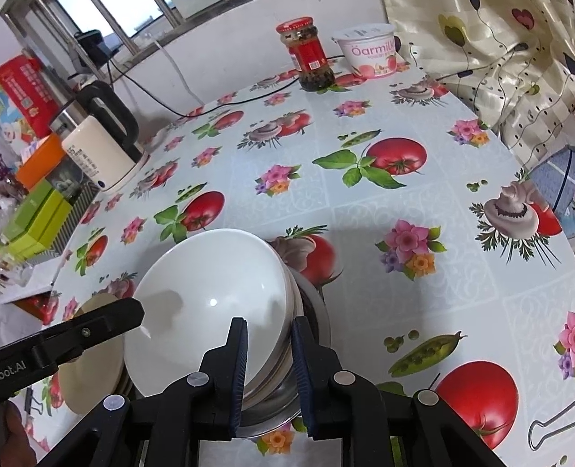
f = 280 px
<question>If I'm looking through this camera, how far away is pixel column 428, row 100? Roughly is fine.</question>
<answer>33cm</answer>
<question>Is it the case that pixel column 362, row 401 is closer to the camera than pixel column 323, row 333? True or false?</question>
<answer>True</answer>
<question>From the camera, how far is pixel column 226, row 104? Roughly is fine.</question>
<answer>55cm</answer>
